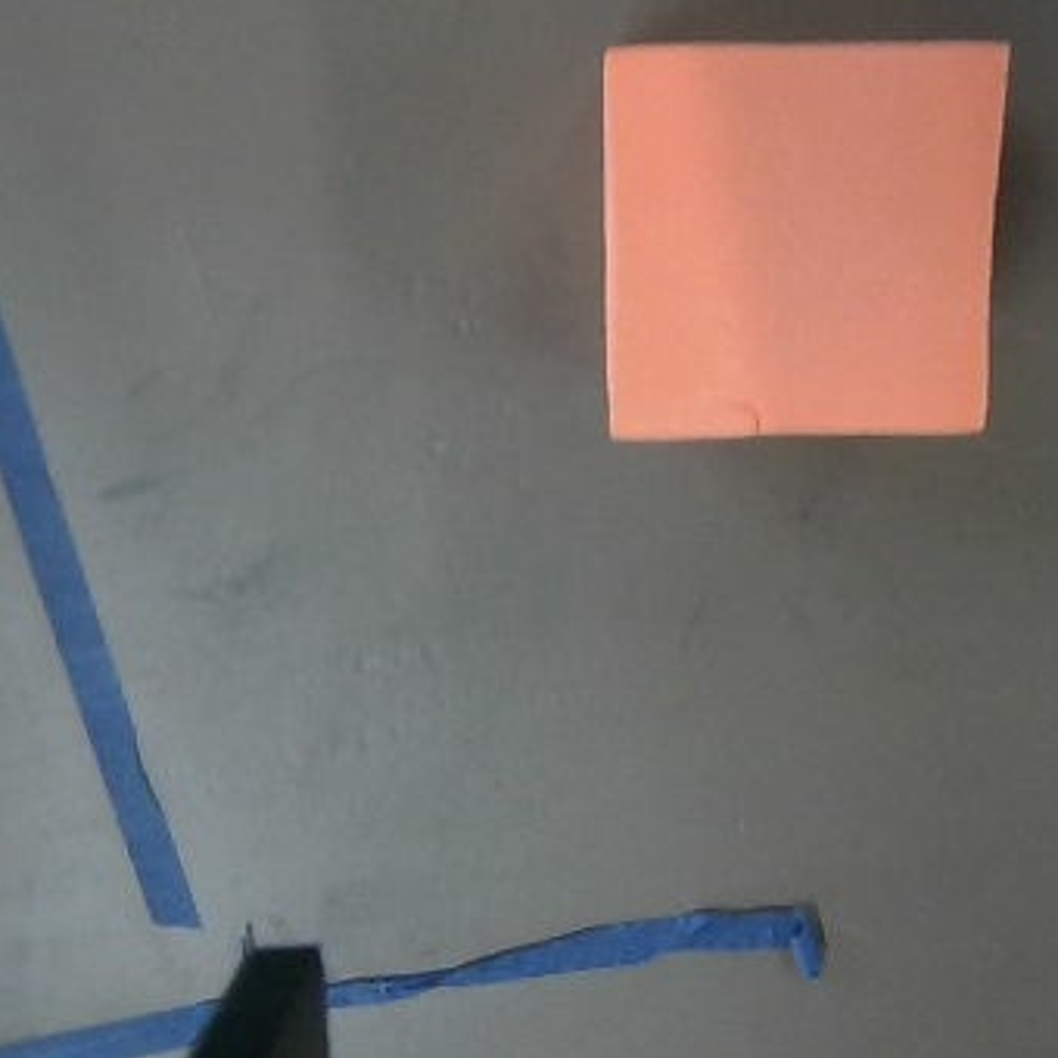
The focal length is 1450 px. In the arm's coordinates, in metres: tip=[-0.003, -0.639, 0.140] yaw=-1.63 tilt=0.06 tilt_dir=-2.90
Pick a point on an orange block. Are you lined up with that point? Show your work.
Orange block: pixel (801, 194)
Where the gripper would land: (701, 620)
Offset right in the image: about 0.014 m
Offset up in the image: about 0.085 m
Image right, in the arm's axes = (cos(yaw), sin(yaw)) = (cos(-1.63), sin(-1.63)) = (-0.059, -0.998)
Image up, in the arm's axes = (-sin(yaw), cos(yaw)) = (0.998, -0.059)
Move = offset right * image right + offset up * image up = 0.014 * (-0.059, -0.998) + 0.085 * (0.998, -0.059) = (0.084, -0.019) m
New position = tip + move = (-0.003, -0.639) + (0.084, -0.019) = (0.081, -0.658) m
Length of the move = sqrt(0.084^2 + (-0.019)^2) = 0.086 m
Lined up (within 0.02 m)? 0.086 >= 0.02, so no
